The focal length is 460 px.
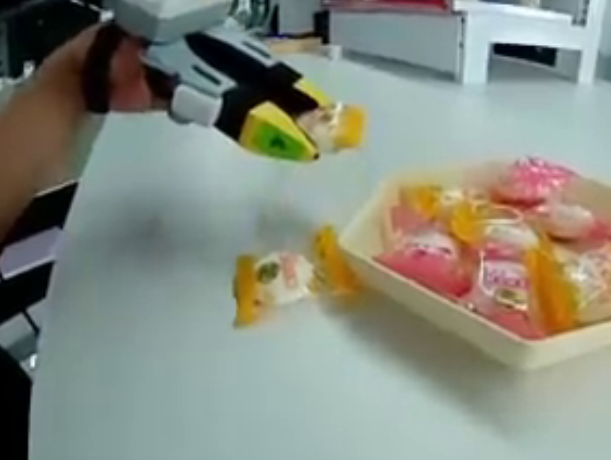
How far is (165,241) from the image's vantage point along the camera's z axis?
1.100 ft

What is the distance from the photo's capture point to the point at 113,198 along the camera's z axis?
1.427ft

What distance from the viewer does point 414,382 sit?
185 millimetres

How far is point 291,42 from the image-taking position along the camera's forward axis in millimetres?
1449

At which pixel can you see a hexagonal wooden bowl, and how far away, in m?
[607, 335], 0.158 m

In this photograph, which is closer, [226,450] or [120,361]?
[226,450]

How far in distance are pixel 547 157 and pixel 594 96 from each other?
0.50 m

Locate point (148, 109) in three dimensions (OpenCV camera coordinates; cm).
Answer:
(-12.5, -9.1, 32.9)

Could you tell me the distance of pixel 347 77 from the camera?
2.975 feet

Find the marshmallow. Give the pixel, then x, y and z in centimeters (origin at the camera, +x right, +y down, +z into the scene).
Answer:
[332, 124], at (1.4, -6.5, 27.9)

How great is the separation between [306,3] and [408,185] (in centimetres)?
624.5

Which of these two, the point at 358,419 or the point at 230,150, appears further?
the point at 230,150

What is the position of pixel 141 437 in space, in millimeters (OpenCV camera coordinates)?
(-78, 84, 178)

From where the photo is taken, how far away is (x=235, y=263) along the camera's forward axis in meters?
0.29

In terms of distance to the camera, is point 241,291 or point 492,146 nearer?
point 241,291

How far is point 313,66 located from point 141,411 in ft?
3.36

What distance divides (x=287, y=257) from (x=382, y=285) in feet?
0.21

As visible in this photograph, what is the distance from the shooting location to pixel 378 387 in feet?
0.61

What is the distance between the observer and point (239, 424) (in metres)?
0.18
